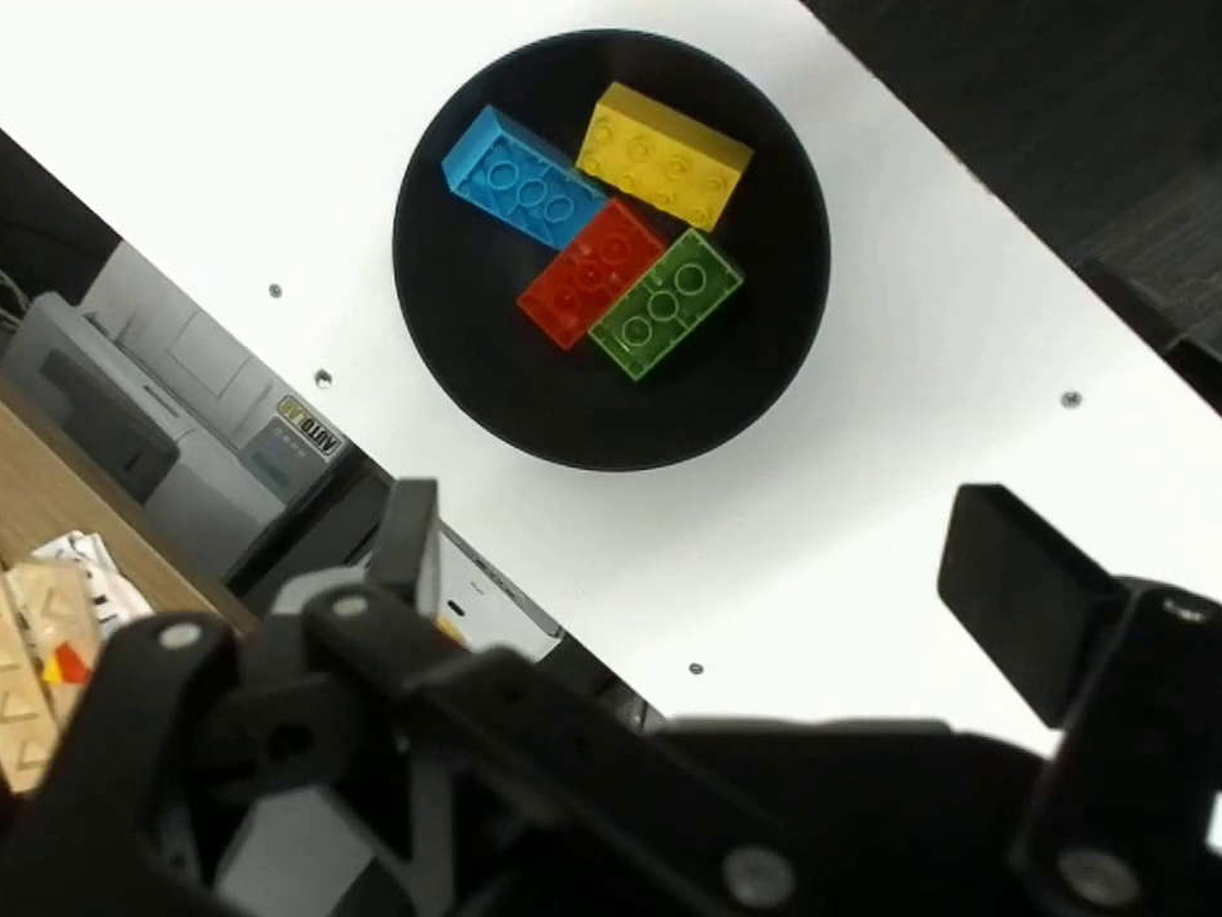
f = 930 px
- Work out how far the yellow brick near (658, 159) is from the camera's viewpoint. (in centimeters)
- 35.9 centimeters.
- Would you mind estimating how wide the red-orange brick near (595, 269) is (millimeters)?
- 31 millimeters.
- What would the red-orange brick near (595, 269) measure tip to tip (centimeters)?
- 6.6 centimeters.
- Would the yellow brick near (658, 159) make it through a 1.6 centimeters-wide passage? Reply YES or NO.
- NO.
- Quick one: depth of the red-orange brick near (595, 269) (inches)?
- 16.0 inches.
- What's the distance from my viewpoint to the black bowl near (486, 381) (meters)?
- 0.412 meters.
